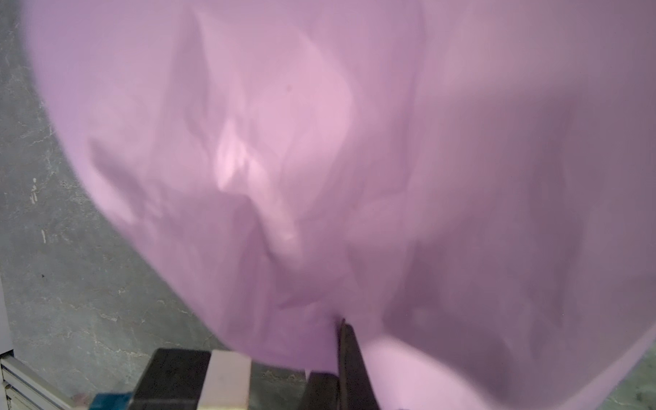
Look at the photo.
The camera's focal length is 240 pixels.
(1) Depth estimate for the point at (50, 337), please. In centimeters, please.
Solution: 36.9 cm.
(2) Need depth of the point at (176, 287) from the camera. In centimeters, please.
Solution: 24.2 cm.
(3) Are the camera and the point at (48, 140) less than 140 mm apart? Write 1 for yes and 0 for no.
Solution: 0
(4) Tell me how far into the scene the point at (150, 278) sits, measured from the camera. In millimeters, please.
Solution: 255 mm.
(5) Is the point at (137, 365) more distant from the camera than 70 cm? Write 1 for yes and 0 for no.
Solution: 0
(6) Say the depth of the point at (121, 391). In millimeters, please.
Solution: 310 mm.
